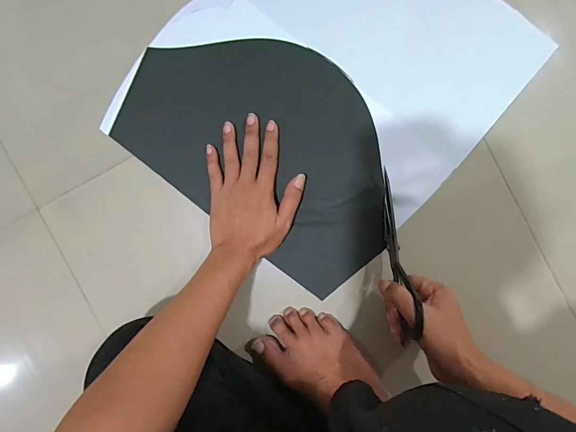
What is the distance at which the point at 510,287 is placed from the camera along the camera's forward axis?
1.557 feet

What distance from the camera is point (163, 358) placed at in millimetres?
302

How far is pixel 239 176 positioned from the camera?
0.460 meters

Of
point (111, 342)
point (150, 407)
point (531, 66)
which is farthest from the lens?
point (531, 66)

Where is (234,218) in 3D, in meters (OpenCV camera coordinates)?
(-0.070, 0.003, 0.446)

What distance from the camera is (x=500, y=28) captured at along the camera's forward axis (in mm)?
445

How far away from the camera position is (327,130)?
473 millimetres

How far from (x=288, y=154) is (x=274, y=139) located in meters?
0.030

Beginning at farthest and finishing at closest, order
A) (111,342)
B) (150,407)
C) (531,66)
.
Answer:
(531,66) → (111,342) → (150,407)

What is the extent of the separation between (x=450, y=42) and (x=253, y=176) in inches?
12.34

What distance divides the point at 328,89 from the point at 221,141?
6.38 inches

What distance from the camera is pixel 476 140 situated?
0.461m

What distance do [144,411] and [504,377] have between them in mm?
341

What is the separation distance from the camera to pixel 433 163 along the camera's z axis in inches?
18.23

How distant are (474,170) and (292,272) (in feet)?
0.937

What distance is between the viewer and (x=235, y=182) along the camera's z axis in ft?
1.504

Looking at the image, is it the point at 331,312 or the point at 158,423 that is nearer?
the point at 158,423

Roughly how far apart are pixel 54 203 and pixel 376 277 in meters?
0.469

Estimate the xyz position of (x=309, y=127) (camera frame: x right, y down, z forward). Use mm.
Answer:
(30, -122, 474)

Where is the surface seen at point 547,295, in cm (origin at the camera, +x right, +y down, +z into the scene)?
(35.4, 10.9, 47.0)

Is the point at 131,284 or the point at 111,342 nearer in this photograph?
the point at 111,342

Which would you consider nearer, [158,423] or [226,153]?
[158,423]

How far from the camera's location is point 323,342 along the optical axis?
1.545 ft
